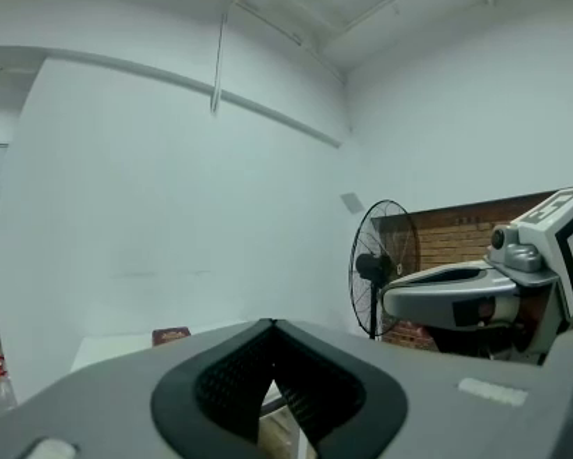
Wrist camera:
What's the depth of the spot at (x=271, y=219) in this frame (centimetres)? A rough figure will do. 130
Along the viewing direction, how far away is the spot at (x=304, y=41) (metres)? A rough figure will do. 1.57
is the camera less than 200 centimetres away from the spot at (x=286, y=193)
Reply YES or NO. YES
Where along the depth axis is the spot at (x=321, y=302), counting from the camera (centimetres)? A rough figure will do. 154
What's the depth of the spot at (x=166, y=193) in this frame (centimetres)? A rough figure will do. 90
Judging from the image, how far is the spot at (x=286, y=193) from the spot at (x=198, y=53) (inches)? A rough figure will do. 42
